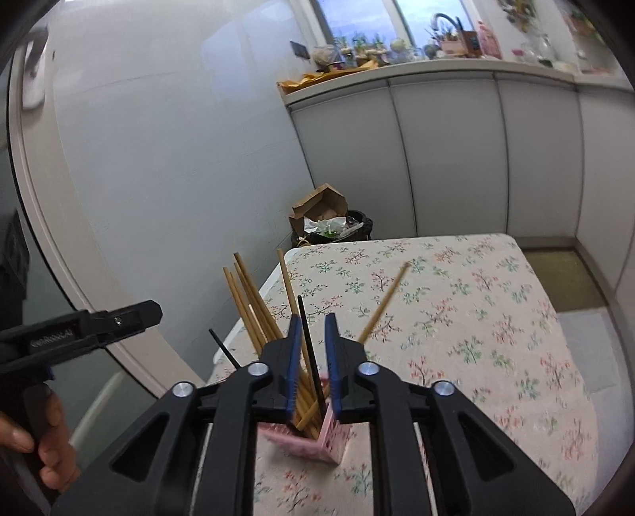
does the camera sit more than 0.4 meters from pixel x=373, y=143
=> Yes
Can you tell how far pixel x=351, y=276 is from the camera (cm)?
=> 49.8 centimeters
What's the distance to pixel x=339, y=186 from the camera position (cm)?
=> 96.2 centimeters
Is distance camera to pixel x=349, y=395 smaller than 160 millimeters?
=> Yes
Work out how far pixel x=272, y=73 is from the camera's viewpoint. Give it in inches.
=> 28.9 inches
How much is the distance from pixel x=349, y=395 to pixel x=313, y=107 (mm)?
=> 971 millimeters
